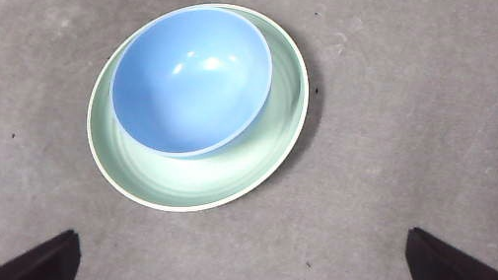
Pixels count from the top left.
The fingertips would come level with the blue bowl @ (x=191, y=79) after a forward move of 12.1 inches.
The green plate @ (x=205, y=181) sits 14.8 inches from the camera.
I need to move sideways to line up with the green plate, and the move is 1.2 inches left.
Laterally, the blue bowl lies away from the gripper tips by 1.9 inches left.
